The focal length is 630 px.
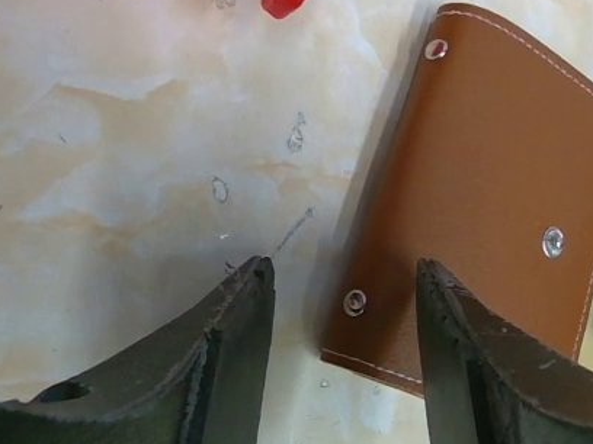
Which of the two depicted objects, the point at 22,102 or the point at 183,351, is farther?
the point at 22,102

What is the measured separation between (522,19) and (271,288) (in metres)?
0.128

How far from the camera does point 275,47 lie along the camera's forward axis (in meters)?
0.157

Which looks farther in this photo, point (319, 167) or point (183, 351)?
point (319, 167)

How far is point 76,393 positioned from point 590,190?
15.5 cm

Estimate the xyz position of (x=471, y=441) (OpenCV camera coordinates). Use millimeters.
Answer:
(23, 29, 82)

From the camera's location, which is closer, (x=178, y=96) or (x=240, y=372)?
(x=240, y=372)

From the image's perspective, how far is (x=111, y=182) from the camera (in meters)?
0.138

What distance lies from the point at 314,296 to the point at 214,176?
0.041 meters

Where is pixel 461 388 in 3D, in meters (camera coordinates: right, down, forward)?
(0.023, 0.023, 0.087)

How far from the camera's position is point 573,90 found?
0.584ft

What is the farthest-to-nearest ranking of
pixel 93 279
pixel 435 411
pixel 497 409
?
pixel 93 279
pixel 435 411
pixel 497 409

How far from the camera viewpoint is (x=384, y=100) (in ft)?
0.570

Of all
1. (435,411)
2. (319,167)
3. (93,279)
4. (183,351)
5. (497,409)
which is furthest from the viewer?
(319,167)

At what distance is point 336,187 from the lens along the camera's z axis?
16.6cm

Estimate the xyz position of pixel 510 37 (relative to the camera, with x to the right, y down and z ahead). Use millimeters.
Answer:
(60, -52, 170)

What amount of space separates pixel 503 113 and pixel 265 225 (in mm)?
72

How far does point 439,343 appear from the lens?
108mm

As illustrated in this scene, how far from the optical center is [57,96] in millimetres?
133

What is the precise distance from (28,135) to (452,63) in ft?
0.345

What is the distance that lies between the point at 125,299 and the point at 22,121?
0.043 meters

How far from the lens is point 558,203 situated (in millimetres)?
174

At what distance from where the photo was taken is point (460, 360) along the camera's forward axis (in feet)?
0.295
